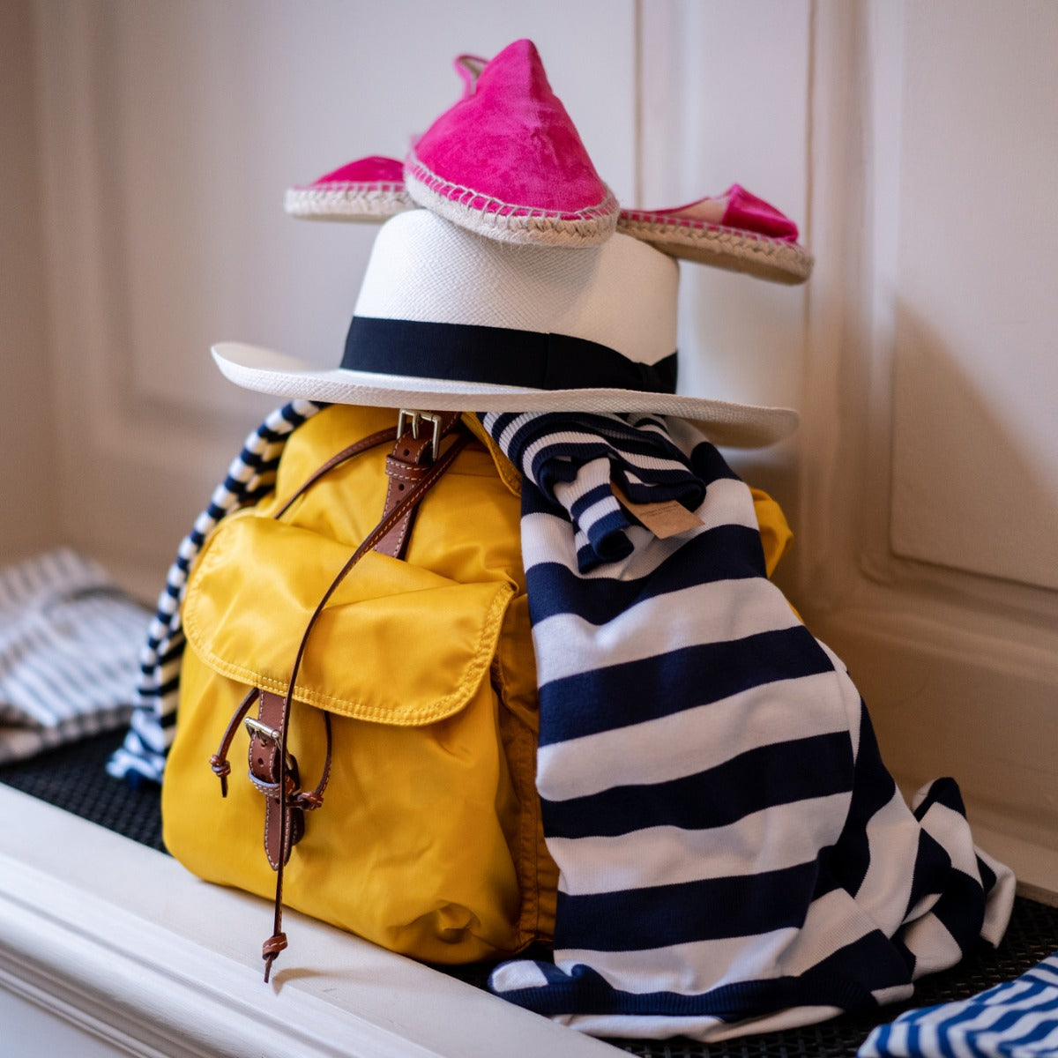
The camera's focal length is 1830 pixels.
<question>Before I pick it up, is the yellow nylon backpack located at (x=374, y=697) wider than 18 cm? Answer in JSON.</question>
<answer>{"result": true}</answer>
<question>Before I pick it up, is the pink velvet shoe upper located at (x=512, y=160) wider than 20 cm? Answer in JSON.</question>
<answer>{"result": false}</answer>
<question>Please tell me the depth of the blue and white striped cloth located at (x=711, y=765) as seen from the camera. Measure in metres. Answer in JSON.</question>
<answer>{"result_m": 0.976}</answer>
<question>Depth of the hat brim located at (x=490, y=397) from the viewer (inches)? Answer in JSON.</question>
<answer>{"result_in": 39.7}</answer>
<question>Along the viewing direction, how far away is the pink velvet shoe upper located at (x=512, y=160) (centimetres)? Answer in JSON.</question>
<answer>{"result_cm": 102.0}</answer>
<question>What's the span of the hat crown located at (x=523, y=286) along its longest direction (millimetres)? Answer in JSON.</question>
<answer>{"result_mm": 180}</answer>
